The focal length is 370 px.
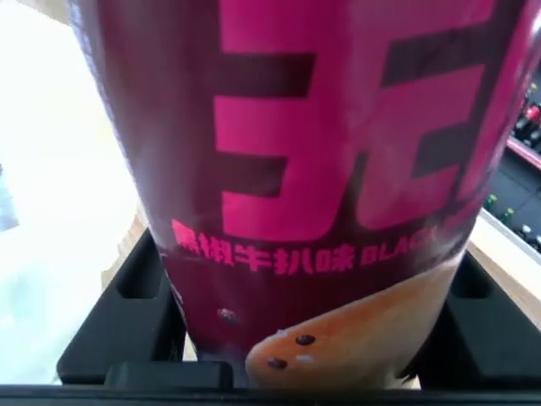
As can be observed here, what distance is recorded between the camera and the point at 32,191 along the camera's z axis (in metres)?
0.224

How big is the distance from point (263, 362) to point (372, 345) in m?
0.020

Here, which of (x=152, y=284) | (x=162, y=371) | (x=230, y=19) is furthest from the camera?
(x=152, y=284)

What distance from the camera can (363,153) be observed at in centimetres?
4.4

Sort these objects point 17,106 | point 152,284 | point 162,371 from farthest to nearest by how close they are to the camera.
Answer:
point 17,106 → point 152,284 → point 162,371

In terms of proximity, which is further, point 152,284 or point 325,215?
point 152,284

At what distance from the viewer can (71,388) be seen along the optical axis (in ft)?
0.180

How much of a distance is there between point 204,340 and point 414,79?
0.200ft

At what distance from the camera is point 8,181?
0.227 m

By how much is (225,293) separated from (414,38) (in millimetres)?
45

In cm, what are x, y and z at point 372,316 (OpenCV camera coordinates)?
(1.7, 1.9, 6.2)

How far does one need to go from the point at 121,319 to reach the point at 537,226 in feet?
5.685

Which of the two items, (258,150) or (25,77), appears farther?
(25,77)

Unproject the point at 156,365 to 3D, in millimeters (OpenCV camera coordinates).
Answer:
(-19, 27, 60)

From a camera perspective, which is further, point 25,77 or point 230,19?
point 25,77

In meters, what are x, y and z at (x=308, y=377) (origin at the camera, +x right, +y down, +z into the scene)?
(0.007, 0.033, 0.070)

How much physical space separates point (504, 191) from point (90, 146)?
1.641m

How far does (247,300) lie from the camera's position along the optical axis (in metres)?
0.060

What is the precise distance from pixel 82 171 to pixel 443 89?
238 millimetres

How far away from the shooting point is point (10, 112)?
24.9 cm

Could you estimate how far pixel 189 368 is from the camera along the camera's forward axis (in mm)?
61

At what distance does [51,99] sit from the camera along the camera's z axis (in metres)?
0.257

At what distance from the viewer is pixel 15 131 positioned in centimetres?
24.6
